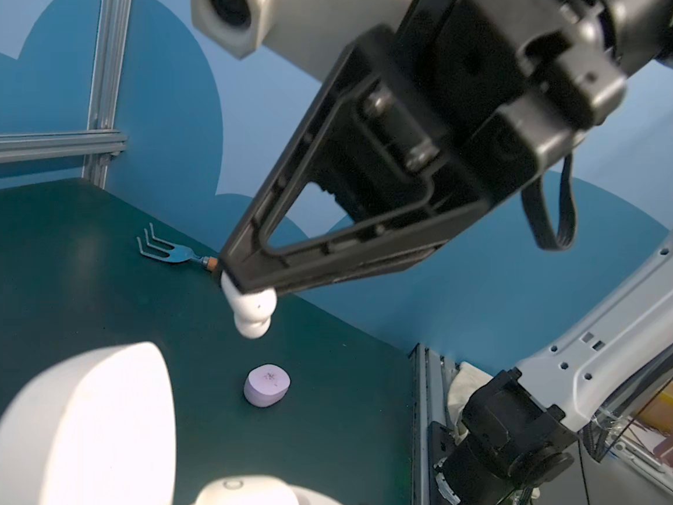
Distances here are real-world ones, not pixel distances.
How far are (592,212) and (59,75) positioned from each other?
85.0cm

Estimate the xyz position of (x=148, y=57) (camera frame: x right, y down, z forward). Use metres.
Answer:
(-0.335, -0.318, 0.686)

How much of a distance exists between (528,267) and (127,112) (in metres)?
0.748

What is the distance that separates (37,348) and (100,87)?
0.523 metres

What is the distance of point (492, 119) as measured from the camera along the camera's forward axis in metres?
0.123

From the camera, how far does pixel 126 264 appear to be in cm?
53.5

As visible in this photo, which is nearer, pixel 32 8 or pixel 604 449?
pixel 32 8

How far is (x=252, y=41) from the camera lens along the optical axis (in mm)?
166

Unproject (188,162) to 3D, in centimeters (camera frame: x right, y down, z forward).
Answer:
(-28.4, -15.6, 72.8)

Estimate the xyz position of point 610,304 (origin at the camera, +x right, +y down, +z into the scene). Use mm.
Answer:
(236, 48, 405)

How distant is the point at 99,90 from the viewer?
688 mm

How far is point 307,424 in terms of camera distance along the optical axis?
1.453 ft

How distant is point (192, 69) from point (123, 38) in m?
0.136

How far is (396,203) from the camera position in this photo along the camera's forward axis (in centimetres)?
14.2

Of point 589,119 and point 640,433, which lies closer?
point 589,119

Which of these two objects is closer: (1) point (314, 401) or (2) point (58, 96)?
(1) point (314, 401)

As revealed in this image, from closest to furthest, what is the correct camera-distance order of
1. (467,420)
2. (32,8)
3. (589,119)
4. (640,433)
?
(589,119), (467,420), (32,8), (640,433)

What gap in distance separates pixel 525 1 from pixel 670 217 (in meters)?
0.689

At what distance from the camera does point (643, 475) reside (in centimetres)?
71.0

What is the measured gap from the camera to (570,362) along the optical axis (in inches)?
15.81

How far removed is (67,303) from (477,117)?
1.531 feet

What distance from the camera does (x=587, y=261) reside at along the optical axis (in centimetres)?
70.1

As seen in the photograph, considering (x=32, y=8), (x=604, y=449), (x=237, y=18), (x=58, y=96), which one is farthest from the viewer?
(x=604, y=449)
